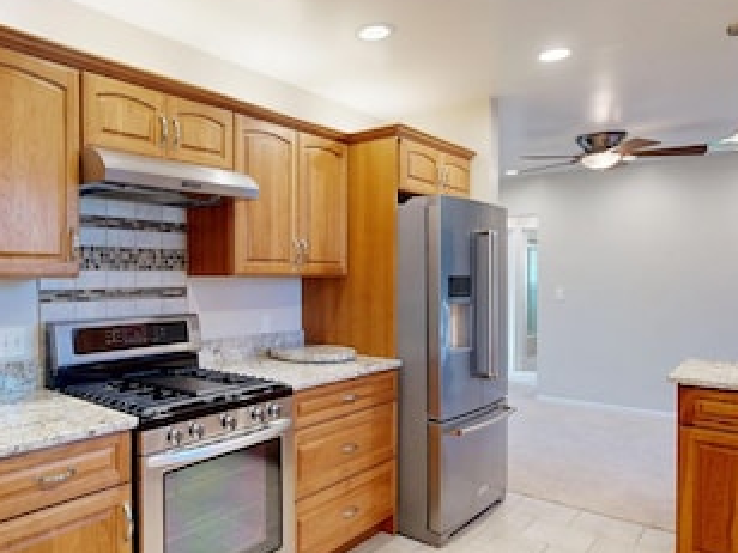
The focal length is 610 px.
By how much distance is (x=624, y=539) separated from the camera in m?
3.61

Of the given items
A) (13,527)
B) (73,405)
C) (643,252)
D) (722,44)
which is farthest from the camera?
(643,252)

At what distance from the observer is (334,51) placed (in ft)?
10.5

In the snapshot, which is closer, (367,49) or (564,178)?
(367,49)

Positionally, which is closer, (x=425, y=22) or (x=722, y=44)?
(x=425, y=22)

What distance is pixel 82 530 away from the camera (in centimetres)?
166

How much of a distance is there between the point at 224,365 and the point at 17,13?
1.84m

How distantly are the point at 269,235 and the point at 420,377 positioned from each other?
109cm

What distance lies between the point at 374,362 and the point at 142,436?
160 cm

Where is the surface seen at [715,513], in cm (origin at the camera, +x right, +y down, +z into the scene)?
(140, 101, 301)

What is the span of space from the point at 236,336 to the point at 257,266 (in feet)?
1.66

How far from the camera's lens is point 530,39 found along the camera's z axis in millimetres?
3254

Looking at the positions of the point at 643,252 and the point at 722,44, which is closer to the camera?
the point at 722,44

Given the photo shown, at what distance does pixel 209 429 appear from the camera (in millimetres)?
2061

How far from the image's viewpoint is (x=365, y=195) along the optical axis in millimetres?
3416

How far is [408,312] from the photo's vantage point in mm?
3312

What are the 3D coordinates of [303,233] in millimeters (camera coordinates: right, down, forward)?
(-362, -220, 3121)

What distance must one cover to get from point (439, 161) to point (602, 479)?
250 cm

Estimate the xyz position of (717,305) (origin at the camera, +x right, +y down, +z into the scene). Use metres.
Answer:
(3.03, 0.27, 6.50)

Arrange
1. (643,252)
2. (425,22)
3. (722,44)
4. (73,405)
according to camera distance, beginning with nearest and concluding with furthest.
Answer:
(73,405) < (425,22) < (722,44) < (643,252)

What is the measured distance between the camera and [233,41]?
2949mm

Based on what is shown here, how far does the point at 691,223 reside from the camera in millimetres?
6551

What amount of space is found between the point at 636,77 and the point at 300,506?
313cm
